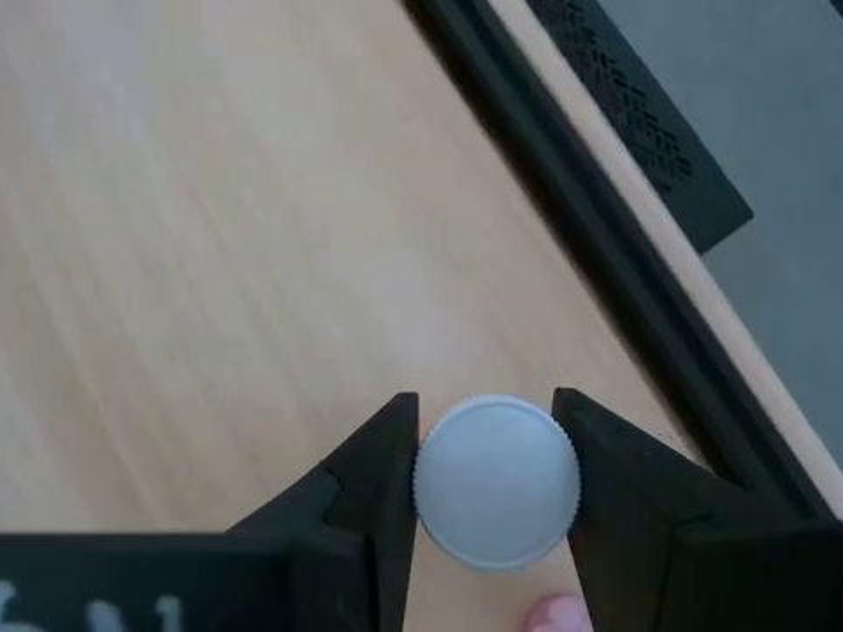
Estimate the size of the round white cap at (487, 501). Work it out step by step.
True size ≈ 2.6 cm
Opposite edges: (459, 559), (535, 406)
Size in the image = √((535 - 459)² + (559 - 406)²) = 171 px
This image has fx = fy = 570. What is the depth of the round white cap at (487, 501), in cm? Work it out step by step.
Distance = focal length · true size / size in the image = 570 · 2.6 / 171 = 8.7 cm
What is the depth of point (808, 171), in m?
1.259
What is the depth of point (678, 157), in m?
0.550
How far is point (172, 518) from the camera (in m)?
0.141
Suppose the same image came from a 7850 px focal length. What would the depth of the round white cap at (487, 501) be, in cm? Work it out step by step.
Distance = focal length · true size / size in the image = 7850 · 2.6 / 171 = 119.4 cm
